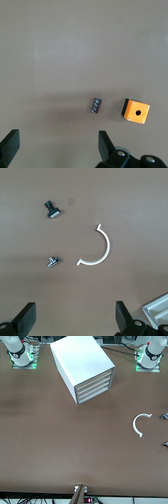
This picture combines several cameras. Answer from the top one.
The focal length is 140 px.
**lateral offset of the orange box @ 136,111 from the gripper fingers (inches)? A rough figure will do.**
right by 11

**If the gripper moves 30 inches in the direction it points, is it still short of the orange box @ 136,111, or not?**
no

